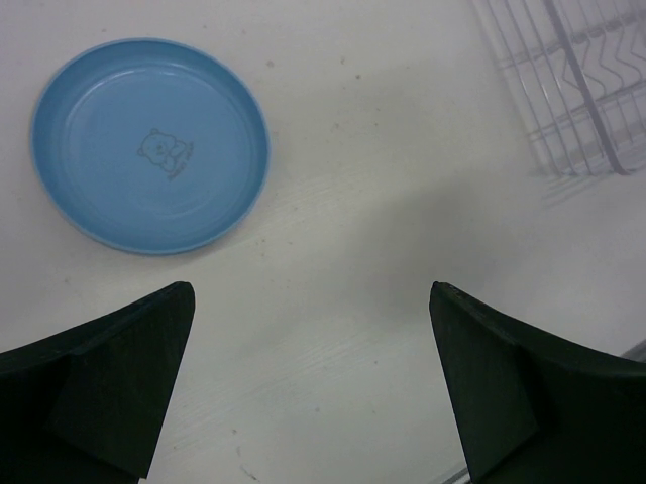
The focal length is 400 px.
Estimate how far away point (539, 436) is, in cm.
7.4
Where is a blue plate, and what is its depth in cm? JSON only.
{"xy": [152, 144], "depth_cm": 39.0}
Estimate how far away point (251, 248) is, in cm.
44.1
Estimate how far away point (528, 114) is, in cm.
54.6
